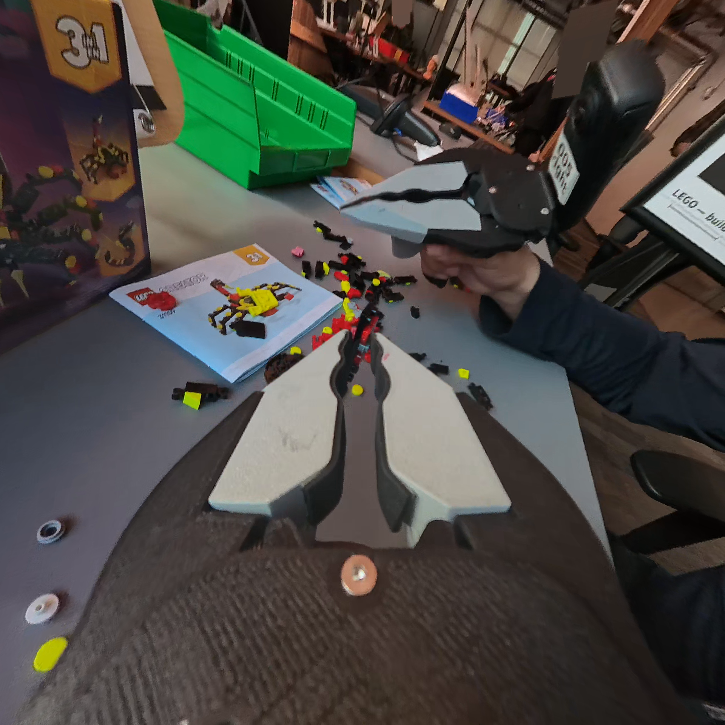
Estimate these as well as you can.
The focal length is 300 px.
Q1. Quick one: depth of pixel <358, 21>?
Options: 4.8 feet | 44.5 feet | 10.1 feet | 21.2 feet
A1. 10.1 feet

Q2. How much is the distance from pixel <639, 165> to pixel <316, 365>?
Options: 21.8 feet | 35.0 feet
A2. 21.8 feet

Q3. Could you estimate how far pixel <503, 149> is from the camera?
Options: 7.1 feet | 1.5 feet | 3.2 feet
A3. 7.1 feet

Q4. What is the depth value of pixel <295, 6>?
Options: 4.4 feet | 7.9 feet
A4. 7.9 feet

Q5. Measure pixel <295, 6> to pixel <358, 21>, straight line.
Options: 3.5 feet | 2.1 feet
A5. 3.5 feet

